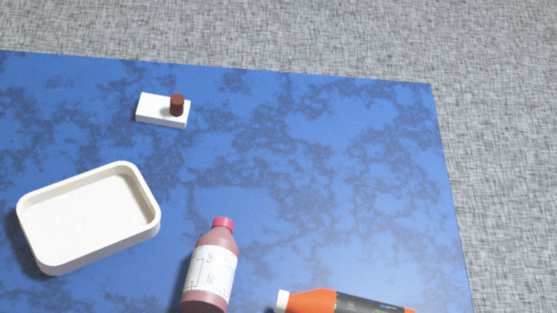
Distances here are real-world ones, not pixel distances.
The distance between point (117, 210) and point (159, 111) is 18.3 cm.
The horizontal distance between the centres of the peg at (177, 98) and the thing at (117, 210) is 22.3 cm.
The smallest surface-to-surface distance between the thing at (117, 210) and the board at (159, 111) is 9.8 cm.
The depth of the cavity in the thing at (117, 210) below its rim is 2.3 cm.
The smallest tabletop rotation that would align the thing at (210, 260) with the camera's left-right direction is 81°.
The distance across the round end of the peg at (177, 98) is 2.2 cm.
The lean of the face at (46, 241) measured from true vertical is 90°.
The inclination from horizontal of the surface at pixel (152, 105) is 0°.
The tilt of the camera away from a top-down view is 37°.
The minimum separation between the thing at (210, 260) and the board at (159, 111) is 18.6 cm.
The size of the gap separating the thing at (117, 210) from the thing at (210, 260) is 6.1 cm.
